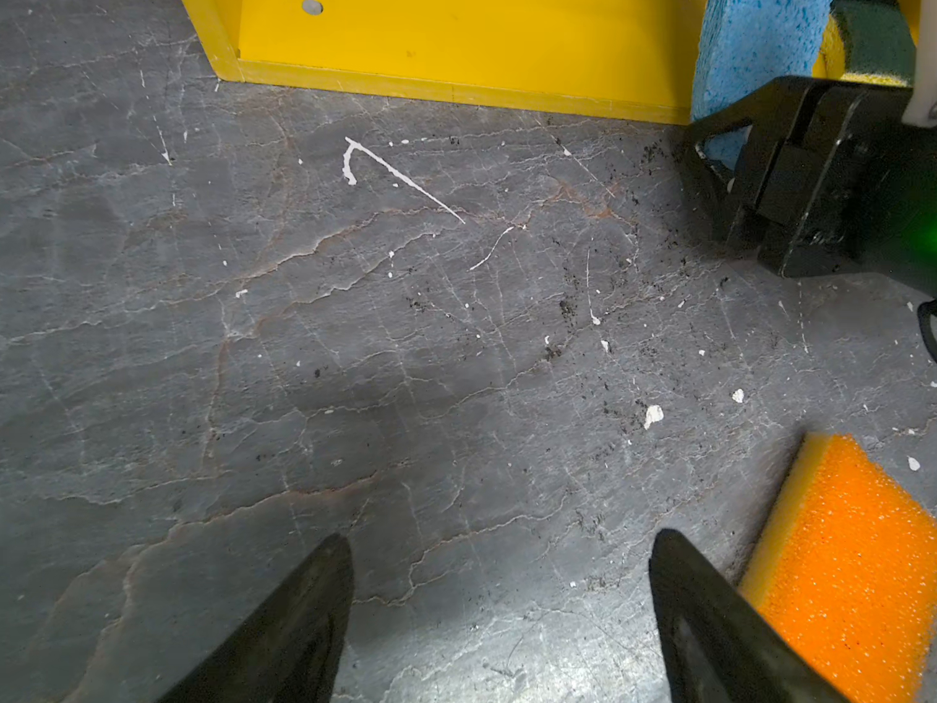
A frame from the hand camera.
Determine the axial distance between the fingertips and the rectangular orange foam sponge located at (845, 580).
Approx. 4.9 centimeters.
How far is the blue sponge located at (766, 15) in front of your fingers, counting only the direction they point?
Close to 19.0 centimeters.
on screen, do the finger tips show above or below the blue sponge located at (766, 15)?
The finger tips appear below the blue sponge located at (766, 15) in the shot.
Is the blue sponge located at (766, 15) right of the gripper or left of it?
Right for the blue sponge located at (766, 15).
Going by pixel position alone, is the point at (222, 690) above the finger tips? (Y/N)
N.
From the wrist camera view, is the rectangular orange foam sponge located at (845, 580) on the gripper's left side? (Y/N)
N.
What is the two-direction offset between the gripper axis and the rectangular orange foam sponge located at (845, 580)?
Move 14.6 centimeters to the right and 8.2 centimeters down.
